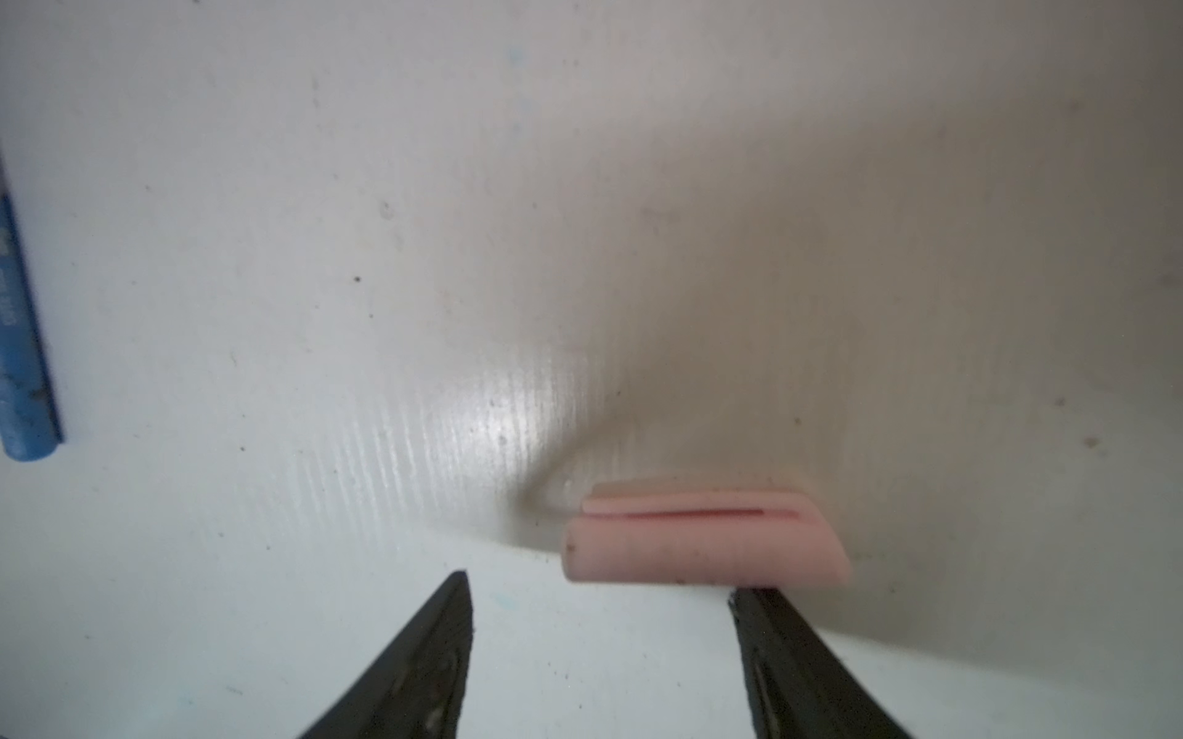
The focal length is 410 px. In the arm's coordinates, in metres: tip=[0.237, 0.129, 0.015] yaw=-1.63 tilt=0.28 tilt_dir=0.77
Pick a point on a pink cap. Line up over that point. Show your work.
Pink cap: pixel (703, 542)
Where the gripper would land: (608, 564)
Gap right in the picture ≈ 0.022 m
Gap up in the picture ≈ 0.018 m
Picture right, in the arm's axes = (cos(yaw), sin(yaw)) = (cos(-1.63), sin(-1.63)) = (-0.059, -0.998)
Picture up, in the arm's axes = (-sin(yaw), cos(yaw)) = (0.998, -0.059)
Move = gap right × picture right + gap up × picture up = 0.022 × (-0.059, -0.998) + 0.018 × (0.998, -0.059) = (0.017, -0.023) m
Target = tip + move = (0.237, 0.129) + (0.017, -0.023) = (0.254, 0.106) m
Distance to move = √(0.017² + (-0.023)²) = 0.029 m
Lined up before moving (within 0.02 m)? 0.029 ≥ 0.02, so no
